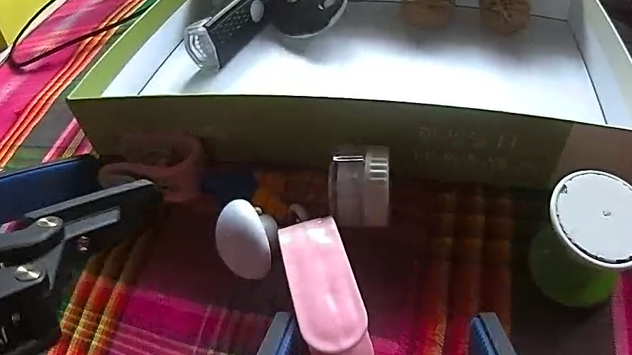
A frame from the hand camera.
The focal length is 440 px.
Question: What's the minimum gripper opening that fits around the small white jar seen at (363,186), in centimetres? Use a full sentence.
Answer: The true width of the small white jar seen at (363,186) is 1.8 centimetres.

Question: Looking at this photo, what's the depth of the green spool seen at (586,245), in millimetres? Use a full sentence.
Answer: The camera sees the green spool seen at (586,245) at a depth of 107 millimetres.

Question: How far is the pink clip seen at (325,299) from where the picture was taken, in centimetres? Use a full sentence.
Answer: The pink clip seen at (325,299) lies at roughly 11.0 centimetres from the camera.

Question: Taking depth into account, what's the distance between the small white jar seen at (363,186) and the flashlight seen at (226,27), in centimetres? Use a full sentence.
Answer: The distance separating the small white jar seen at (363,186) and the flashlight seen at (226,27) is roughly 13.7 centimetres.

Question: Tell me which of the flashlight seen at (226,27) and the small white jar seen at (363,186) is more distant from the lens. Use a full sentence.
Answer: Out of the flashlight seen at (226,27) and the small white jar seen at (363,186), the one further from the camera is the flashlight.

